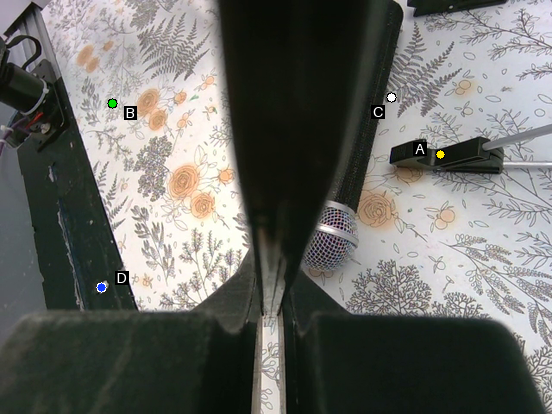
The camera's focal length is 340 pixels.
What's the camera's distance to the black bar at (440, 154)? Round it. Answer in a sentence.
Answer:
From the lens, the black bar at (440, 154) is about 24cm away.
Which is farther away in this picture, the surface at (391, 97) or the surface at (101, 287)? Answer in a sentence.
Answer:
In terms of distance to the camera, between the surface at (391, 97) and the surface at (101, 287) the larger belongs to the surface at (101, 287).
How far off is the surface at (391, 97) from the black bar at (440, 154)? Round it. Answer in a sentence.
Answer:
The Euclidean distance from the black bar at (440, 154) to the surface at (391, 97) measures 8cm.
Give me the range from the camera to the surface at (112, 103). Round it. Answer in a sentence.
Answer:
Looking through the camera, the surface at (112, 103) is about 47cm away.
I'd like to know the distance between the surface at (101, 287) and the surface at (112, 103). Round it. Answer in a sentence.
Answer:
Going straight from the surface at (101, 287) to the surface at (112, 103) covers 26cm.
